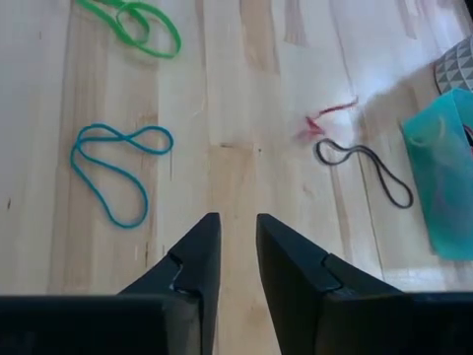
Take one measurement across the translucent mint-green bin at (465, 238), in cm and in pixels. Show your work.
True size ≈ 18.6 cm
Opposite edges: (467, 92), (467, 259)
Size in the image = 259 - 92 = 167 px
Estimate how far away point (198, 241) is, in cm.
8.3
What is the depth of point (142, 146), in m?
0.256
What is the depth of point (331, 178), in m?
0.325
